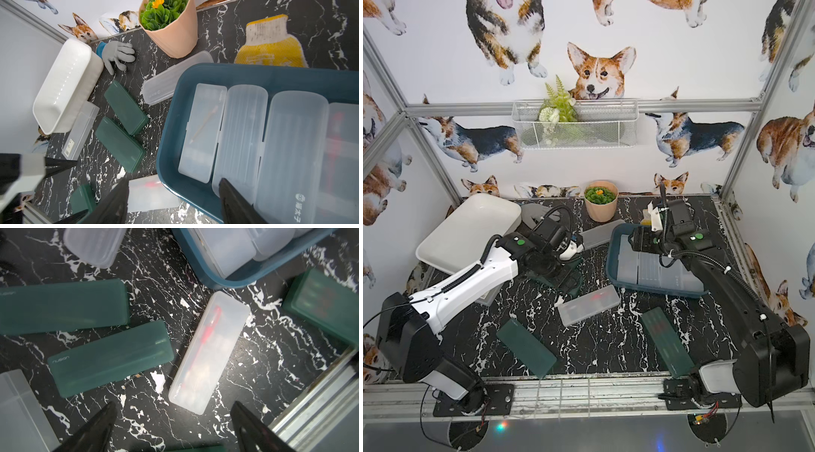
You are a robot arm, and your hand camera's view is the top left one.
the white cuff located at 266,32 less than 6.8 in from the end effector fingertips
Nope.
